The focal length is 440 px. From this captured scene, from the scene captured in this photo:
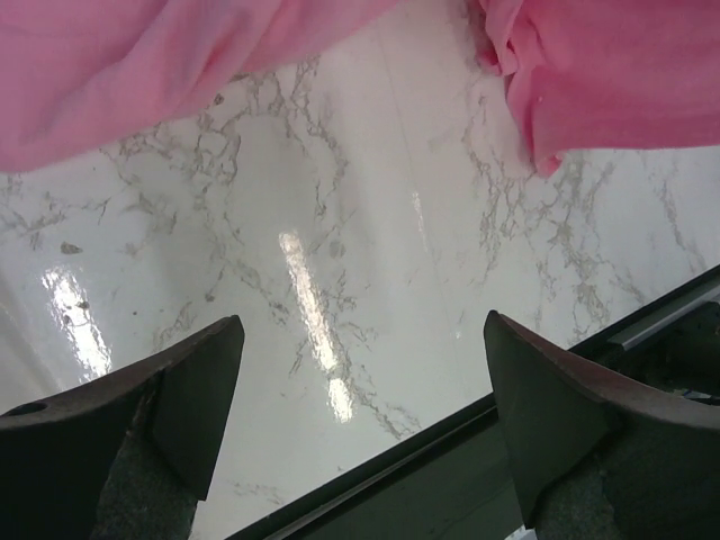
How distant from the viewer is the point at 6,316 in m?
0.242

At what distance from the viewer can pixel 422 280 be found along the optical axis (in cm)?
35.9

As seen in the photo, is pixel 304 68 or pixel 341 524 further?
pixel 341 524

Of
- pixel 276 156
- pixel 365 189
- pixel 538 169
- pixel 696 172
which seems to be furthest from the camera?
pixel 696 172

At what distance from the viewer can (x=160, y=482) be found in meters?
0.091

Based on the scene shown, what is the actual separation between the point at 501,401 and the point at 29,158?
27.2 cm

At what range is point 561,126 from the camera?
0.369 m

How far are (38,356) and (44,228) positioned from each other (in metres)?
0.073

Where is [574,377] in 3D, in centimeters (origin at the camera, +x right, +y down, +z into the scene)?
(4.3, 2.2, 9.0)

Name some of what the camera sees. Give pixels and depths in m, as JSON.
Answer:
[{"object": "tabletop", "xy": [338, 225], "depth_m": 0.324}]

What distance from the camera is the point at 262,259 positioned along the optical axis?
0.302 metres

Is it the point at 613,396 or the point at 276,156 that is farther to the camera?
the point at 276,156

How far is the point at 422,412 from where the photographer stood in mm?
368

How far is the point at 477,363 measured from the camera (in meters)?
0.390

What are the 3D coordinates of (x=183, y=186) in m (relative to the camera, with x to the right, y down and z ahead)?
(-0.115, -0.054, 0.277)

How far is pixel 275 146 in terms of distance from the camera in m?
0.300

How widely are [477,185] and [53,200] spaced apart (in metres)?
0.304

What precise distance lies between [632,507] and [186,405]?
0.091 meters
